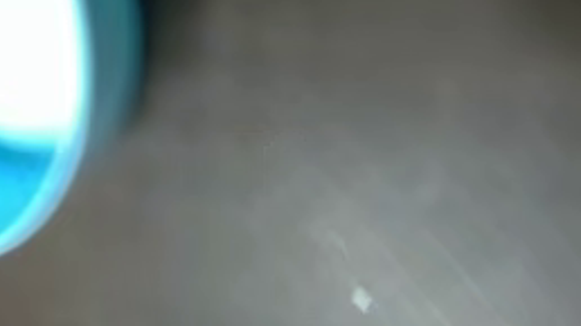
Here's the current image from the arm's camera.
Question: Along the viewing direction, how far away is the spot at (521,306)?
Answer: About 190 mm

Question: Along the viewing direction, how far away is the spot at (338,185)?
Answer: About 197 mm

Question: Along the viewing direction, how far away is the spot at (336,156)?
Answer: About 195 mm

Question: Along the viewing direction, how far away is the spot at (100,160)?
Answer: About 219 mm

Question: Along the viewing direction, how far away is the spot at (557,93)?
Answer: About 174 mm

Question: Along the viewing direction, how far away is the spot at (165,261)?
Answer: About 221 mm

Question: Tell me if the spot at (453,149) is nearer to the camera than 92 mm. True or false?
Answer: False

